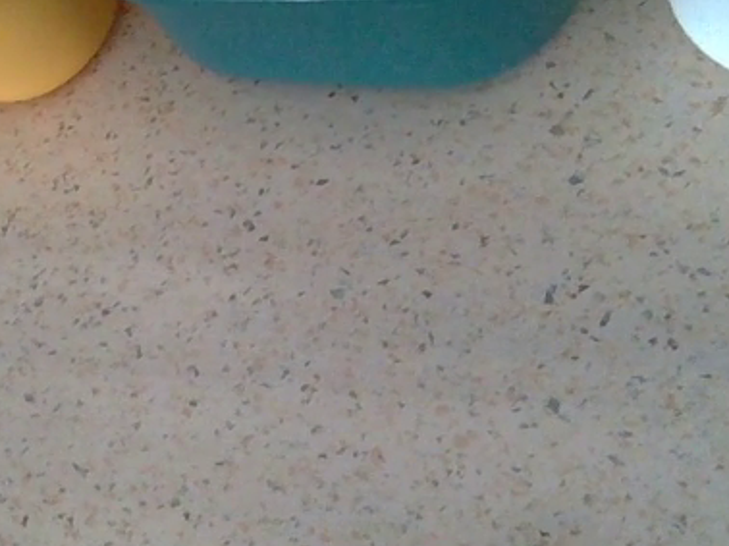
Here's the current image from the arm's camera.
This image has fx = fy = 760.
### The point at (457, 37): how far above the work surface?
around 4.1 cm

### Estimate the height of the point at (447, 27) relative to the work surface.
around 4.7 cm

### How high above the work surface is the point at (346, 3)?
around 6.3 cm

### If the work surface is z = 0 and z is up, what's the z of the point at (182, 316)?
around 0.0 cm

